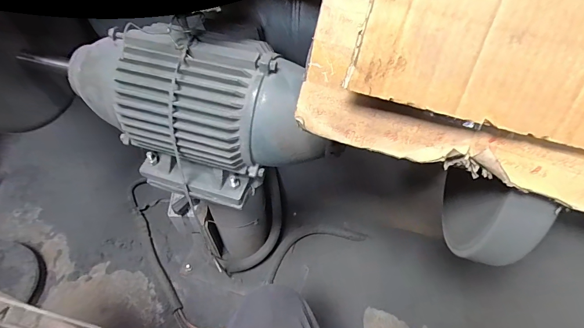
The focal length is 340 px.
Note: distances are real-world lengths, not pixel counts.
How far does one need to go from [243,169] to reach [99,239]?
1053mm

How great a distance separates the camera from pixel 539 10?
27.5 cm

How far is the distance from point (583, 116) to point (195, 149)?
1.508 ft

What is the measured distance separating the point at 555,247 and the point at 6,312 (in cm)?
130.7

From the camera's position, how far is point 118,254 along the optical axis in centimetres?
106.8

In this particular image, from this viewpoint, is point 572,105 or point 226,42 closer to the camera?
point 572,105

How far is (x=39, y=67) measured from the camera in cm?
64.0

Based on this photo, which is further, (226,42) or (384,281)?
(384,281)

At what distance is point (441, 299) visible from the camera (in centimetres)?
93.9

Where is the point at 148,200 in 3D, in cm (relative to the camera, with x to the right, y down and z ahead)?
(-49.8, 12.6, 116.7)

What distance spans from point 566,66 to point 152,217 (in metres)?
1.14

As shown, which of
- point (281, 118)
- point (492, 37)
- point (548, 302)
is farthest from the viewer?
point (548, 302)

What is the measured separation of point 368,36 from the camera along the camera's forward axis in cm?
30.8

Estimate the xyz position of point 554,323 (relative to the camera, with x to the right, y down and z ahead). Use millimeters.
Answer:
(726, 442, 930)

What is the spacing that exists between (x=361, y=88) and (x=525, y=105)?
145 millimetres

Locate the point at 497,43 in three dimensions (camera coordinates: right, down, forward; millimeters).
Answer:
(176, -104, 289)

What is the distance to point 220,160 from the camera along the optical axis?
513 millimetres

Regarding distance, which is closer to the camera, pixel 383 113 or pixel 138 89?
pixel 383 113

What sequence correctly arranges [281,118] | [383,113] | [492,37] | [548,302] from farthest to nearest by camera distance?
[548,302]
[281,118]
[383,113]
[492,37]

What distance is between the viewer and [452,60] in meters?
0.30

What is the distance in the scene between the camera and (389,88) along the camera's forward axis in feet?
1.04

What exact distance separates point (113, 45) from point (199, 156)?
0.686 feet

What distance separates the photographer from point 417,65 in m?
0.31
